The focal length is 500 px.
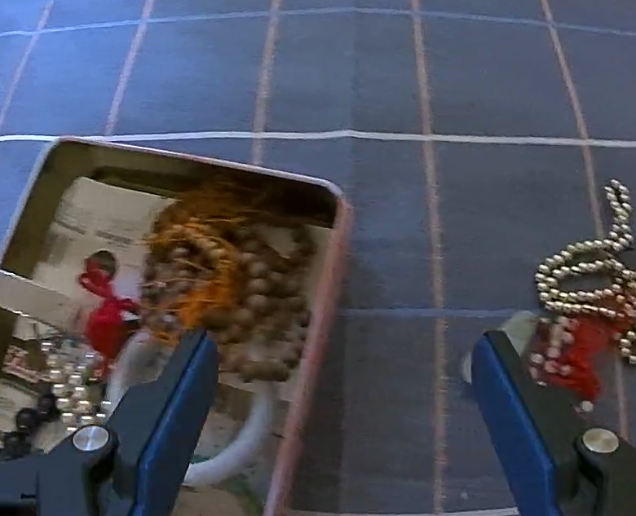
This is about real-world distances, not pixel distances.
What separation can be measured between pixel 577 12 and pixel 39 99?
36.4 cm

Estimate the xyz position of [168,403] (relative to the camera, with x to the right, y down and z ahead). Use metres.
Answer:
(-0.028, 0.028, 0.089)

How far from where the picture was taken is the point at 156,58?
28.2cm

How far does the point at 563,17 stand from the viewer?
273 mm

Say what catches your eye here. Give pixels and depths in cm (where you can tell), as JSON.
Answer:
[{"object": "red-and-white bracelet", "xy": [569, 348]}, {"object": "pink tin box", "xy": [317, 341], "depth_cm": 18.0}, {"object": "white bangle", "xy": [249, 450]}, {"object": "silver bead necklace", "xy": [622, 275]}]

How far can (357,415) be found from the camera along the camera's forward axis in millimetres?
211

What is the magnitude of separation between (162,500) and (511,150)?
0.234m

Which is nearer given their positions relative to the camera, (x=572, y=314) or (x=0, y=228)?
(x=572, y=314)

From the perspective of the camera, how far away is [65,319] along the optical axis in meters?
0.197

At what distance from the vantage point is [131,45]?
288 millimetres

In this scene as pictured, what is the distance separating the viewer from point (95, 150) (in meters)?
0.222

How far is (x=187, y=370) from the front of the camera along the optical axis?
0.099 meters

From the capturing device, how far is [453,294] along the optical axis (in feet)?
0.738

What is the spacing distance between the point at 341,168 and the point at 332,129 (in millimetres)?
24

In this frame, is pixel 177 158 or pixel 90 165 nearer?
pixel 177 158

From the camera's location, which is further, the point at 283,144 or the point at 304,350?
the point at 283,144

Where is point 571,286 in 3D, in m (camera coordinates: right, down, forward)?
(0.122, 0.016, 0.220)

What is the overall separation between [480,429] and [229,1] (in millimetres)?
289
